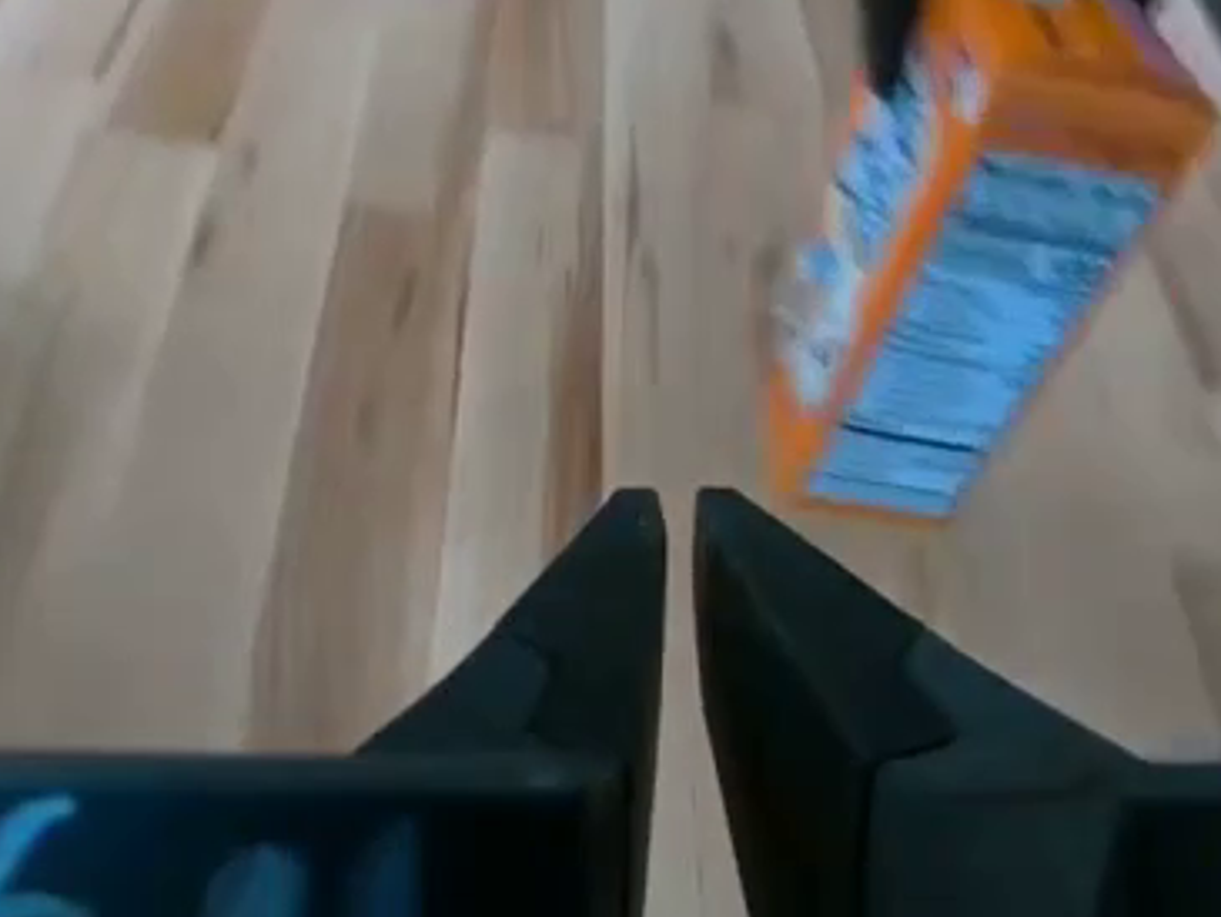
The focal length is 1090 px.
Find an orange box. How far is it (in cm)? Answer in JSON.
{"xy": [1008, 165], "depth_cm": 20.1}
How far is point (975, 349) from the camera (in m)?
0.229
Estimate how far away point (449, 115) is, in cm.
39.9
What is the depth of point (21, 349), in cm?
30.7
